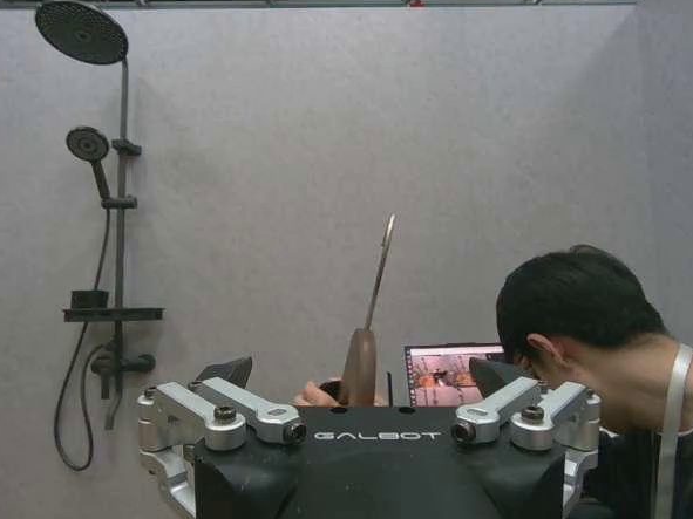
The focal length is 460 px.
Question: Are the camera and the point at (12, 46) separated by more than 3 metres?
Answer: No

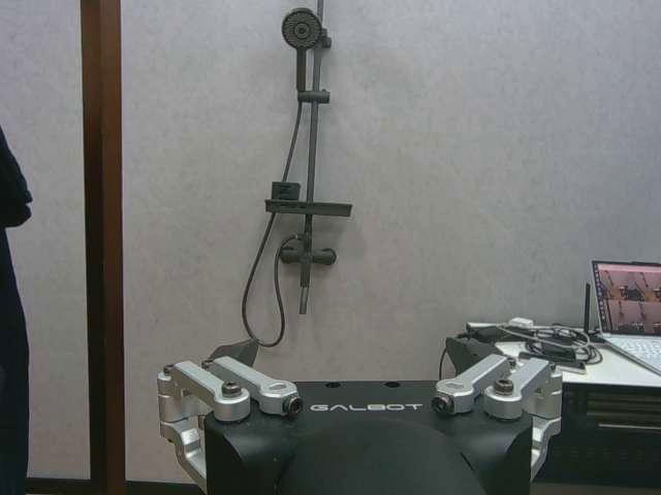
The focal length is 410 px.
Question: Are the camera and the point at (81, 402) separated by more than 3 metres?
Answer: No

